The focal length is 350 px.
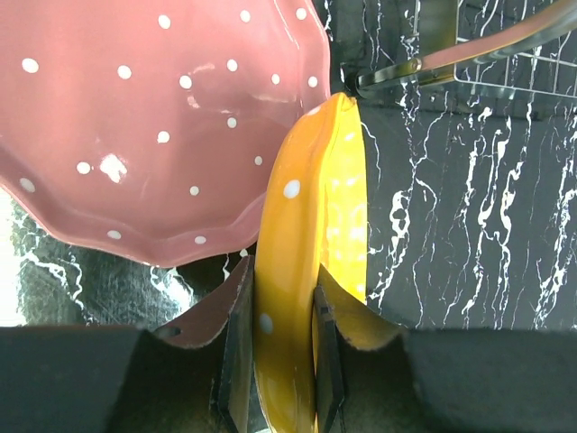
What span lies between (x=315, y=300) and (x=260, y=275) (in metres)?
0.031

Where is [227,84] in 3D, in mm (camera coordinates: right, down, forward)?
(-37, -80, 207)

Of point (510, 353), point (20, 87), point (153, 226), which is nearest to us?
point (510, 353)

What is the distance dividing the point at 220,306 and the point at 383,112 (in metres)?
0.255

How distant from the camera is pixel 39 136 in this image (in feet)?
0.524

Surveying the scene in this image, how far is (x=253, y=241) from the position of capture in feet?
0.709

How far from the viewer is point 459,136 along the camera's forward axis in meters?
0.347

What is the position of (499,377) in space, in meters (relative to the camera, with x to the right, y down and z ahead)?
(0.019, 0.014, 0.031)

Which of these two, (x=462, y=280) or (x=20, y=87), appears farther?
(x=462, y=280)

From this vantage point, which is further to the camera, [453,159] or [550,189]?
[550,189]

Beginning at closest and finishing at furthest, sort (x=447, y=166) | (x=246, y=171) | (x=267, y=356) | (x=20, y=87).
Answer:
(x=267, y=356), (x=20, y=87), (x=246, y=171), (x=447, y=166)

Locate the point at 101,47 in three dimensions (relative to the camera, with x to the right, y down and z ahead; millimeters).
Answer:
(-92, -84, 169)

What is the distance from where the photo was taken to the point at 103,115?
0.174 metres

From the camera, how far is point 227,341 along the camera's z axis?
0.061m

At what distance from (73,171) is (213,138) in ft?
0.246

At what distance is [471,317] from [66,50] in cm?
44.0

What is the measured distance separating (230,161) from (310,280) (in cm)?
12.6

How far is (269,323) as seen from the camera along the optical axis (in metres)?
0.122

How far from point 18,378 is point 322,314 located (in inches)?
2.54

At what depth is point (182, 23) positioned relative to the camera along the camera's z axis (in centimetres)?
18.8

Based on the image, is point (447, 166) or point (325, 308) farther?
point (447, 166)

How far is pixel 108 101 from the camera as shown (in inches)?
6.87

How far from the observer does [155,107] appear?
18.7 cm
